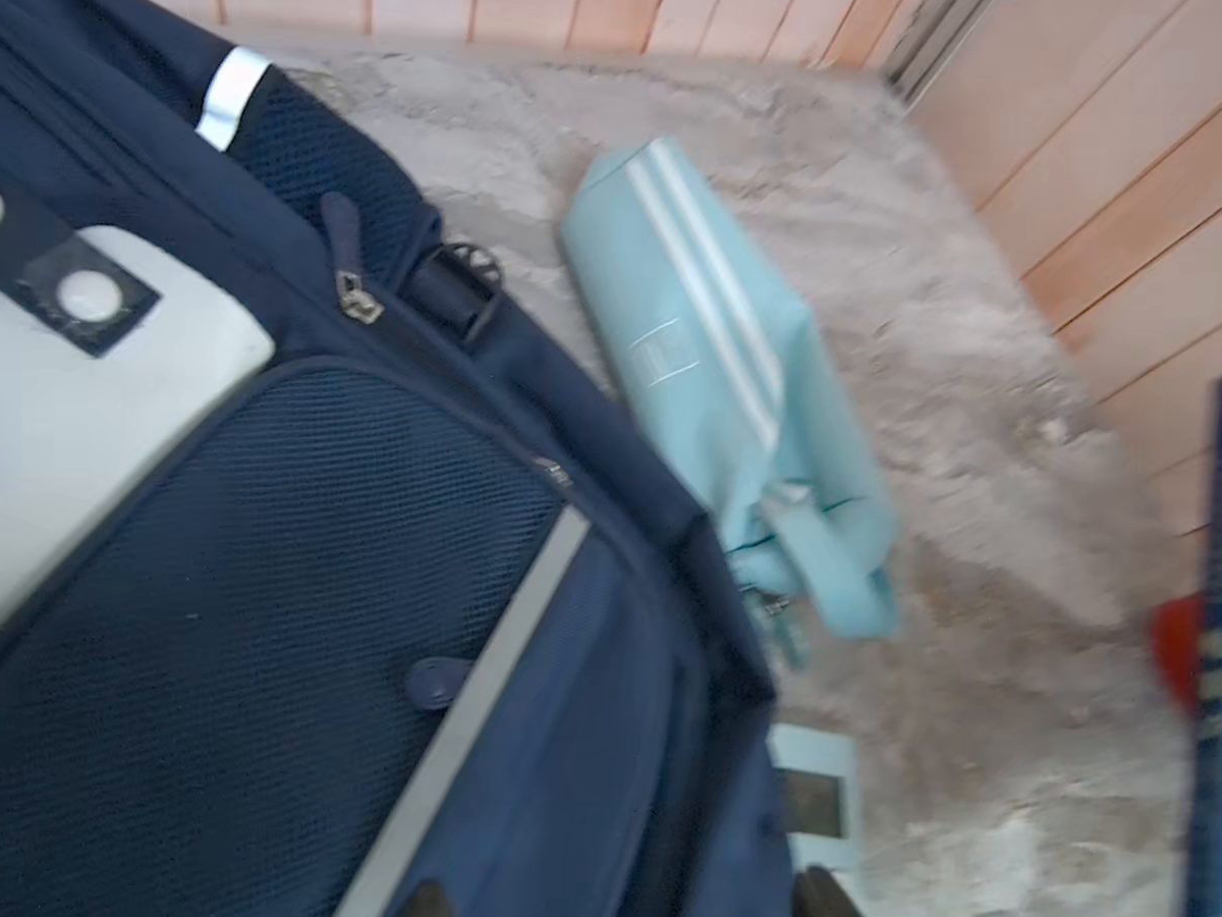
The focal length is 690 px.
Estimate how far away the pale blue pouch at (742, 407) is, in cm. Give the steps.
Physical size ≈ 24.0 cm
Opposite edges: (626, 152), (846, 636)
Size in the image = √((846 − 626)² + (636 − 152)²) = 532 px
Distance from the camera = focal length × physical size ÷ size in the image = 690 × 24.0 ÷ 532 = 31.1 cm
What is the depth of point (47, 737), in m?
0.153
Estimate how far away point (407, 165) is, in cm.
35.2
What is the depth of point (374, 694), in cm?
18.7
